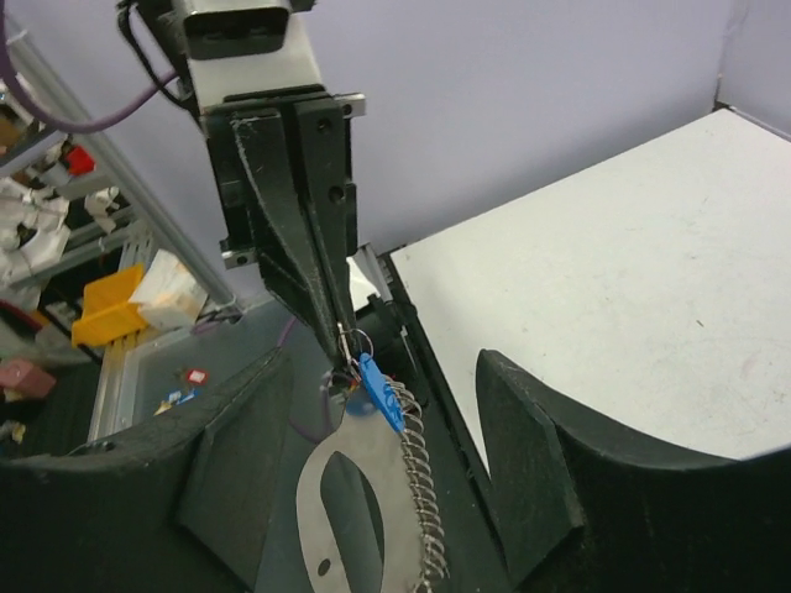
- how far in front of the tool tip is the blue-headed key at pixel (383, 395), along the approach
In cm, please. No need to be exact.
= 3
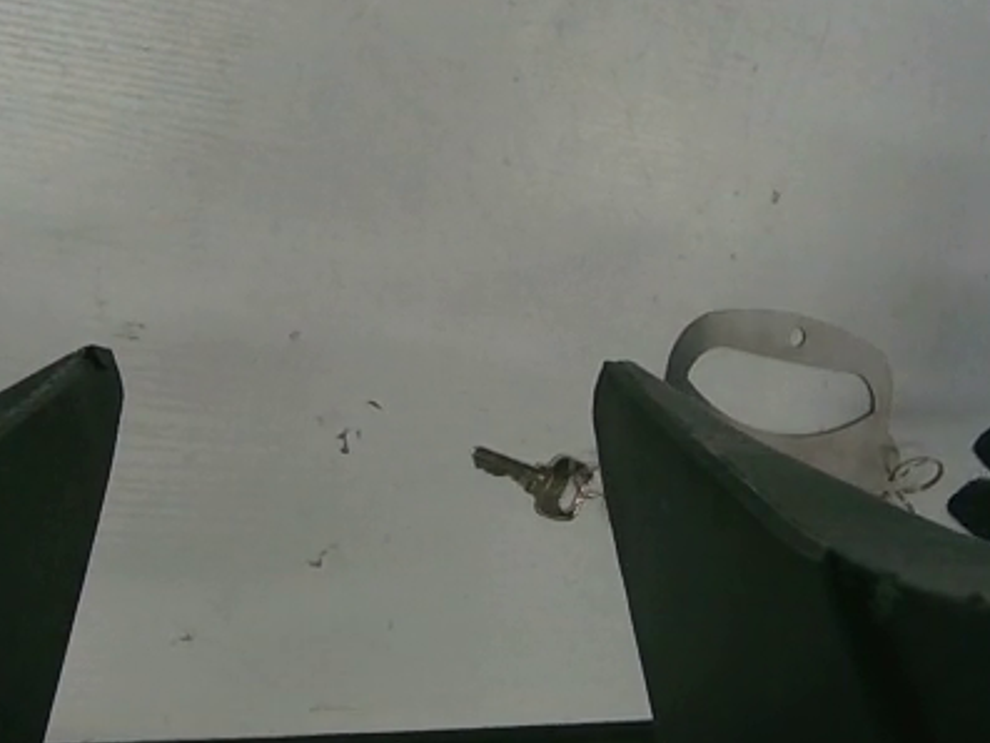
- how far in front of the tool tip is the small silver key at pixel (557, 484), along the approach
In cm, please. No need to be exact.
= 9
